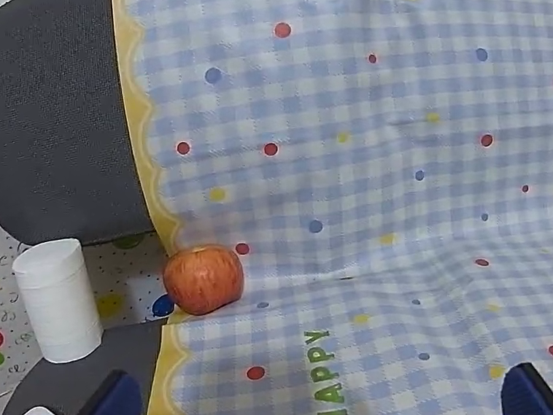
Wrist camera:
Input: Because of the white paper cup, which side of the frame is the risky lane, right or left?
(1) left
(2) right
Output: (1)
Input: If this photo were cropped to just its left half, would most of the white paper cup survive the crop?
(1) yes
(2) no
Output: (1)
